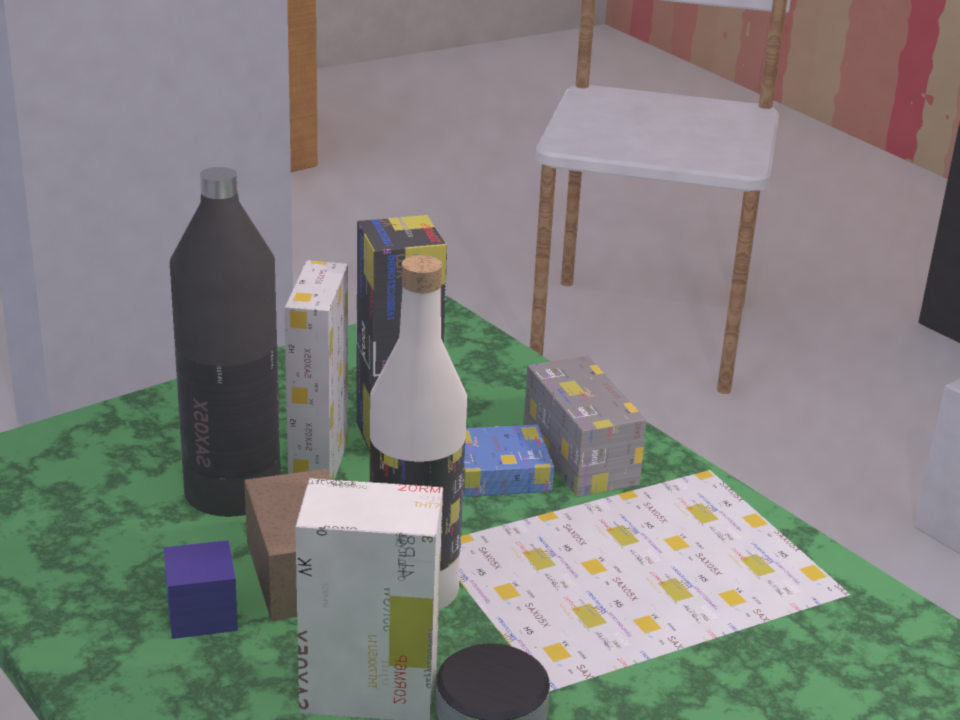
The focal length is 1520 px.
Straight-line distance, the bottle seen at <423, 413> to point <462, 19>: 3.84 meters.
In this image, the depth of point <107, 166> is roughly 2.51 meters.
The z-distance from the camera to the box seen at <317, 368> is 1.33 meters.
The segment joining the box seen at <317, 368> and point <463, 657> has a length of 0.31 meters.
